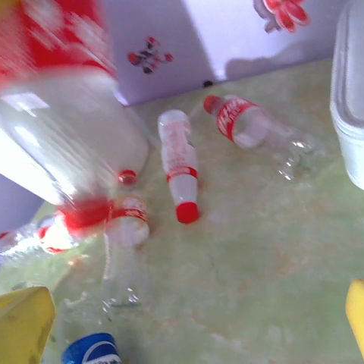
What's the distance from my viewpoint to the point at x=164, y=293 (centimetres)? It's roughly 36.4 cm from the lens.
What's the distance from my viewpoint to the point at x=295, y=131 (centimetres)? It's roughly 40.2 cm from the lens.
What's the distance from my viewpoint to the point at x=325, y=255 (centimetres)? It's roughly 28.7 cm from the lens.
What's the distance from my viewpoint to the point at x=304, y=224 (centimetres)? It's roughly 32.0 cm from the lens.
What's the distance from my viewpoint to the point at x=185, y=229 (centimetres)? It's roughly 41.0 cm from the lens.
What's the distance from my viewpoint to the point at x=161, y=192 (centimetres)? It's roughly 48.7 cm from the lens.
